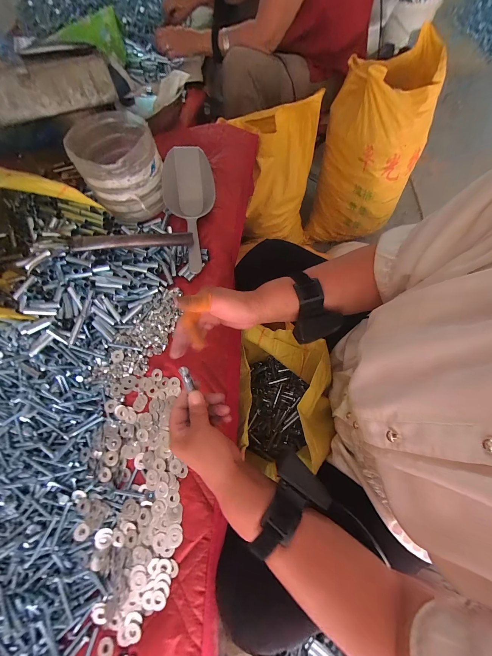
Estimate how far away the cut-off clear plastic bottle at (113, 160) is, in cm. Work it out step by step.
Edges: (123, 109), (123, 223)
Actual size ≈ 23.9 cm
Apparent size = 223 - 109 = 114 px
Focal length ≈ 250 px
Depth = focal length · actual size / apparent size = 250 · 23.9 / 114 = 52.4 cm
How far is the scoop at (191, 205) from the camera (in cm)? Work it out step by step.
Edges: (191, 146), (191, 275)
Actual size ≈ 27.2 cm
Apparent size = 275 - 146 = 129 px
Depth = focal length · actual size / apparent size = 250 · 27.2 / 129 = 52.7 cm
